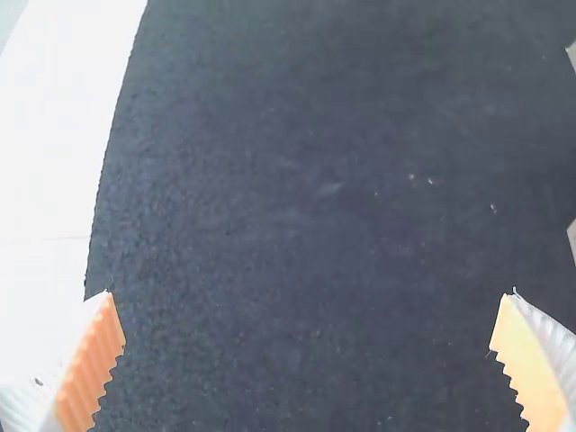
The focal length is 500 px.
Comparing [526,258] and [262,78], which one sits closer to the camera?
[526,258]

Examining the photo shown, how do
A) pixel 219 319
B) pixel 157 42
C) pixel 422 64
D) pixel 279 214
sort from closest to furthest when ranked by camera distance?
pixel 219 319 → pixel 279 214 → pixel 422 64 → pixel 157 42

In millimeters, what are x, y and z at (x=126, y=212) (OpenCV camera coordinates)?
(-165, -11, 421)

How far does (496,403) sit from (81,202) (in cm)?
41.6

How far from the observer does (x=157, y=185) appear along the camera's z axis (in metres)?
0.43

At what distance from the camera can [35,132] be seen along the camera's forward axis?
0.49 meters

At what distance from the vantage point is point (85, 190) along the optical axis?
1.474 feet

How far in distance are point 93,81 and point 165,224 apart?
23.5 cm

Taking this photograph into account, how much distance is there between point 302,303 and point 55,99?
39.3cm

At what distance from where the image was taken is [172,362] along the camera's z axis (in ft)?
1.19

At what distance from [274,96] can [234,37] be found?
10.7cm

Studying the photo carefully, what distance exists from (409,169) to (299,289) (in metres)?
0.14

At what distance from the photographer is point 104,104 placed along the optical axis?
49.1 cm

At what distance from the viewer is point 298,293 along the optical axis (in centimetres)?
38.1

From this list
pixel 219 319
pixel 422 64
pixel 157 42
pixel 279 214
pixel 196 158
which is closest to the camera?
pixel 219 319

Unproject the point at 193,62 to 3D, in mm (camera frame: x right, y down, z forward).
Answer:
(-125, -175, 498)

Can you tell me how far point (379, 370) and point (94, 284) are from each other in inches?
9.79

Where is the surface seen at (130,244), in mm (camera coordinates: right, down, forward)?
(-156, 17, 407)

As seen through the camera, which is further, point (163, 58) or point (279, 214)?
point (163, 58)

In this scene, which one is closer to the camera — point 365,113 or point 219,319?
point 219,319

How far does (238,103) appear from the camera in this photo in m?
0.47

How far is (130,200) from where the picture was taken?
42.7cm

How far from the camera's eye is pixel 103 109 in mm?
488
